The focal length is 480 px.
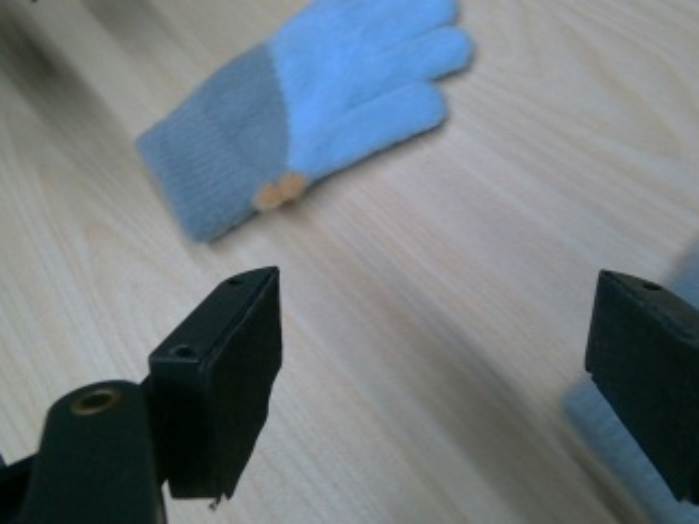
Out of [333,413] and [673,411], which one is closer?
[673,411]

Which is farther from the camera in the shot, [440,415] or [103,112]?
[103,112]

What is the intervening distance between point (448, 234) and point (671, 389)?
3.88 inches

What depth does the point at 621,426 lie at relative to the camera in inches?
5.04

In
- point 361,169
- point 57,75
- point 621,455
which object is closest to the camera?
point 621,455

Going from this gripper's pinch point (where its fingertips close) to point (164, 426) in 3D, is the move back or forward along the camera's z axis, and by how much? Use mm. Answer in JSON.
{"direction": "back", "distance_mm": 44}

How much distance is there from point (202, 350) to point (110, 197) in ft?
0.53

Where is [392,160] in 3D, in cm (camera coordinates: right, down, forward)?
(1.6, -3.8, 17.6)

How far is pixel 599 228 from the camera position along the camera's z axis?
149mm

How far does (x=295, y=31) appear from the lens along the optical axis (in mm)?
194

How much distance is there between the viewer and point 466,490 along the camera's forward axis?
5.28 inches

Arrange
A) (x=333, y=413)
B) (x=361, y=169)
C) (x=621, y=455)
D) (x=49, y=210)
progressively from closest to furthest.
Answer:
(x=621, y=455) < (x=333, y=413) < (x=361, y=169) < (x=49, y=210)

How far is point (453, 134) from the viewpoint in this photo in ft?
0.57

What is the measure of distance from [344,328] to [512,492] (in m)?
0.07

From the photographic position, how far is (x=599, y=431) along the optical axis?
0.13 meters

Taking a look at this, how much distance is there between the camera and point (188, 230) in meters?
0.17

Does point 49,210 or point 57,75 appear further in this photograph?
point 57,75

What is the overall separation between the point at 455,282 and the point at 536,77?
0.09m

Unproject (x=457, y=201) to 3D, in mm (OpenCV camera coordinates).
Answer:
(38, -21, 164)

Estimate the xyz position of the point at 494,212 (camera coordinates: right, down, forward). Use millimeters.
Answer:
(50, -17, 159)

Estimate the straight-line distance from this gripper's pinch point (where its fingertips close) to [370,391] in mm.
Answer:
53

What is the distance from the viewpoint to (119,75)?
8.90 inches

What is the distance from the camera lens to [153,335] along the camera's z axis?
176mm

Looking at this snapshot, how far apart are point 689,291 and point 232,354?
0.409 feet

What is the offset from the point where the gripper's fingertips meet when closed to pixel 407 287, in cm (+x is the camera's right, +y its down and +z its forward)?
(0.2, 0.2, 4.7)

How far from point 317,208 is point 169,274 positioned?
6.1 centimetres

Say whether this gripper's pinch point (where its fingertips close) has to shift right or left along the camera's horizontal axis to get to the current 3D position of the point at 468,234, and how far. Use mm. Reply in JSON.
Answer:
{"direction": "right", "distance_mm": 23}
